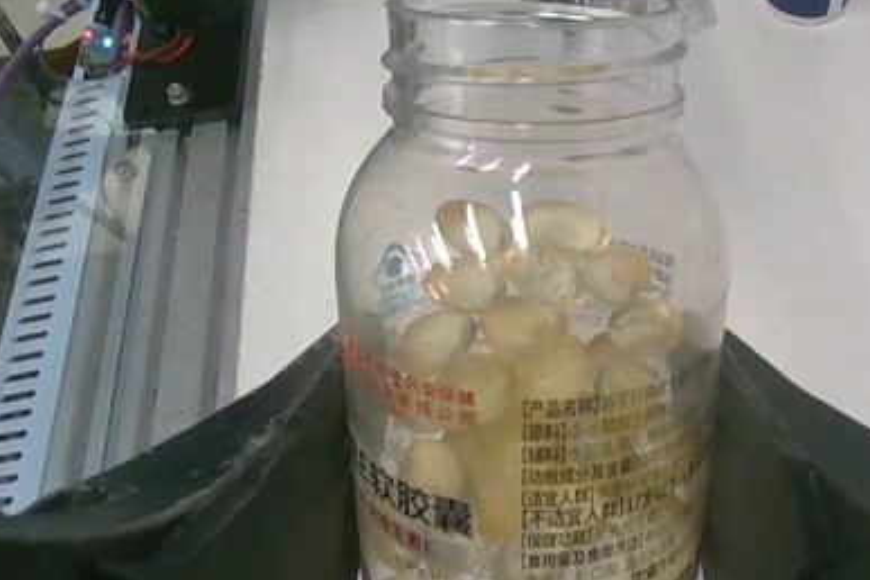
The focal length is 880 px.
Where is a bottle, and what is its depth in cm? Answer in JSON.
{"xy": [531, 261], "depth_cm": 9.3}
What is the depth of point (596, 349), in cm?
9.5
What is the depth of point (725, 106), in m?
0.49
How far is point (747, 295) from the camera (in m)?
0.42
